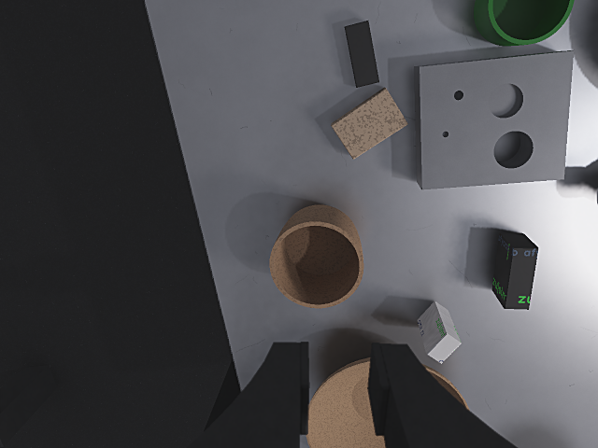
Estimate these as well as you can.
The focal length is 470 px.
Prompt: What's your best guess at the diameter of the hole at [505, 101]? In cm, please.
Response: 3

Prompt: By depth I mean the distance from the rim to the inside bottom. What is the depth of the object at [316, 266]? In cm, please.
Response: 6

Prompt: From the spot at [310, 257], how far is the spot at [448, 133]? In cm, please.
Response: 18

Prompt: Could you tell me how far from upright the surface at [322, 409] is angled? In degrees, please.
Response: 46

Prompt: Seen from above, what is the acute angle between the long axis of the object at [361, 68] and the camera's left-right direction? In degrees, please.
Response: 77

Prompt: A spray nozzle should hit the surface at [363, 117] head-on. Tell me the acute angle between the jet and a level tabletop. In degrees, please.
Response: 90

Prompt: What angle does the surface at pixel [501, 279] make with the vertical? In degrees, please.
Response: 0

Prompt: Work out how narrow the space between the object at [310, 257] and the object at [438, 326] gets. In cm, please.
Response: 9

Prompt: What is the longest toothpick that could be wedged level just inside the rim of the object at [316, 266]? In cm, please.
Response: 8

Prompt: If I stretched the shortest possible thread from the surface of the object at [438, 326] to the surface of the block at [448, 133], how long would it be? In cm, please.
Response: 13

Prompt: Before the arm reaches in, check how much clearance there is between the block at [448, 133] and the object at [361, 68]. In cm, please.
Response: 3

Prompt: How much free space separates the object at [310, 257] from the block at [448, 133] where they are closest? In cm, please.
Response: 7

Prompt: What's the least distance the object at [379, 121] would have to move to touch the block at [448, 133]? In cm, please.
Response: 1

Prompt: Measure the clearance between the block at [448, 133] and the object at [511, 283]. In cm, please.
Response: 6

